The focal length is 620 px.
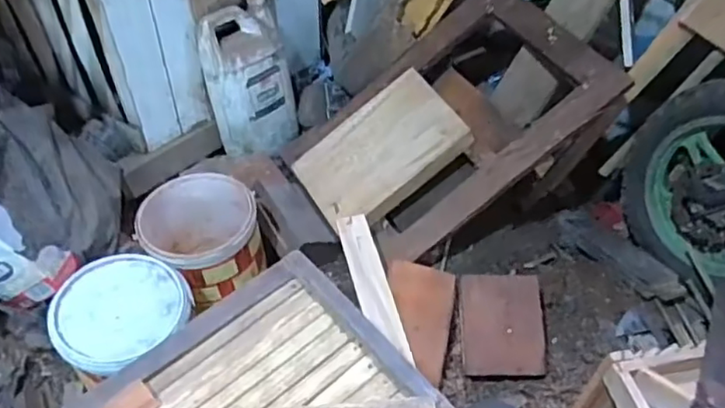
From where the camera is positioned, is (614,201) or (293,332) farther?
(614,201)

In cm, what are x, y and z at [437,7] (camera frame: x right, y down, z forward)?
(14.9, -38.5, 127.2)

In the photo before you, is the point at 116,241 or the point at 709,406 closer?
the point at 709,406

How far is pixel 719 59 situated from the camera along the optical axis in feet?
3.58

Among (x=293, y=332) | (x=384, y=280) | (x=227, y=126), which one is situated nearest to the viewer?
(x=293, y=332)

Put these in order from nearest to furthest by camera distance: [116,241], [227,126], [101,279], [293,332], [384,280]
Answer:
[293,332], [101,279], [384,280], [116,241], [227,126]

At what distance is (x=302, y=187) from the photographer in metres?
1.19

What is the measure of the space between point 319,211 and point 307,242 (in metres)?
0.09

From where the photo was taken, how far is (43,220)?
39.50 inches

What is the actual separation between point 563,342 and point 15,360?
0.91m

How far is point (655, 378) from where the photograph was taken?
2.150ft

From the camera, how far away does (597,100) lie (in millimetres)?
1039

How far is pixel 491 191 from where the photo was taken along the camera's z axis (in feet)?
3.56

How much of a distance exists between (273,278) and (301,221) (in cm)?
43.8

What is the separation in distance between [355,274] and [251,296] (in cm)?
37.2

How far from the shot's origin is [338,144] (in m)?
1.17

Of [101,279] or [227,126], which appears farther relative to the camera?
[227,126]

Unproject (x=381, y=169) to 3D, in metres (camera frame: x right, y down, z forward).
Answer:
(0.033, -0.060, 1.126)

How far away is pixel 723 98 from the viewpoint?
0.99 m

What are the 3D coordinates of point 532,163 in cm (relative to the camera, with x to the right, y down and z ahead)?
(29.0, -6.6, 106.6)

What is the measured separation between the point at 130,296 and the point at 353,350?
1.439ft

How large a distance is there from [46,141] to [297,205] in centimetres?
45.5

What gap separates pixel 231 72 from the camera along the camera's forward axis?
1215mm
